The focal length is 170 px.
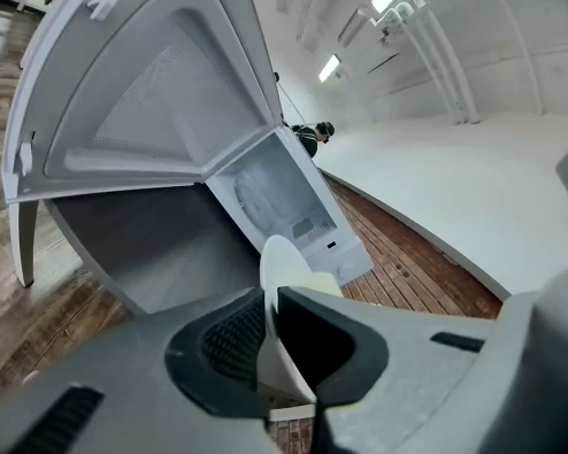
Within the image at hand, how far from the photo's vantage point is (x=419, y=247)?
0.944m

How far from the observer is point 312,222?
0.570 m

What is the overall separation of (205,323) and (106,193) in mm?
224

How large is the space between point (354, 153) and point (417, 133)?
0.966 metres

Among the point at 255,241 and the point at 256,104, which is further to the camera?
the point at 255,241

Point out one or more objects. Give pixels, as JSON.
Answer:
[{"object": "plate", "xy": [278, 268]}]

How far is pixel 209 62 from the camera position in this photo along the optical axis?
0.329 ft

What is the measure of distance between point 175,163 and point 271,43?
5.525 metres

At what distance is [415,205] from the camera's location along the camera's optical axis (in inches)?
40.41

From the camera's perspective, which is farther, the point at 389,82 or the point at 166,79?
the point at 389,82

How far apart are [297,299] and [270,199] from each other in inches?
23.96

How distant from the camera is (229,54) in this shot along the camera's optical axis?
0.100 meters

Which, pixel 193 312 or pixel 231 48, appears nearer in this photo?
pixel 193 312

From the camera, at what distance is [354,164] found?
2.122 m

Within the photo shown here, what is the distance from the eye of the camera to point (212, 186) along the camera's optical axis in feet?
1.284

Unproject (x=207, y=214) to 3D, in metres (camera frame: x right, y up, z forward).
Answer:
(-0.168, 0.025, 0.361)

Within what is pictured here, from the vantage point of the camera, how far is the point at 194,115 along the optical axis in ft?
0.530

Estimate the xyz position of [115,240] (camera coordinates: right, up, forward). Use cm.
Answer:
(-19.3, -2.3, 15.1)
